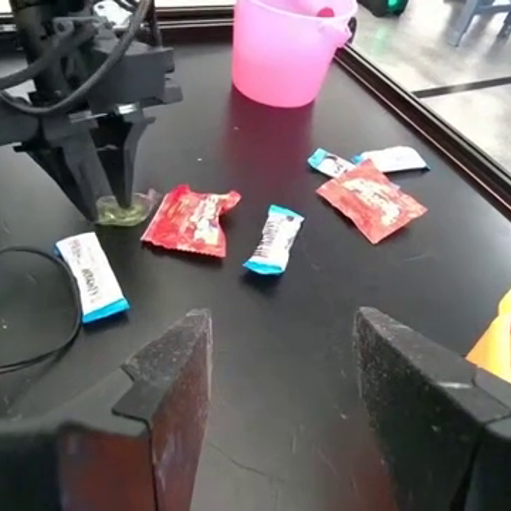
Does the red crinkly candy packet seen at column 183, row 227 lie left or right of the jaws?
Should be left.

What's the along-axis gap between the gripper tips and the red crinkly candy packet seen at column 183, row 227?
About 0.281 m along the axis.

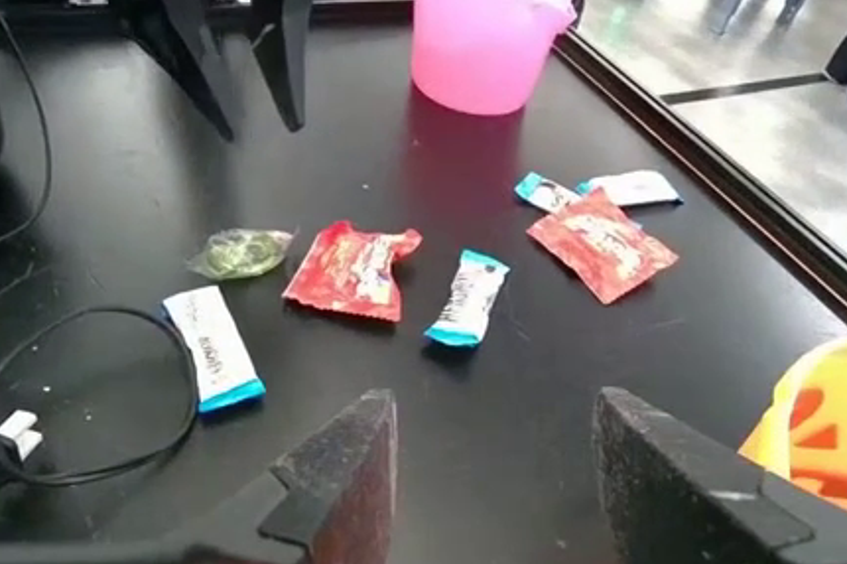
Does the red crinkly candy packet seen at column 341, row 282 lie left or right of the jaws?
Should be left.

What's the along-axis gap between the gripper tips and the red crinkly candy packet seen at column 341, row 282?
About 0.278 m along the axis.

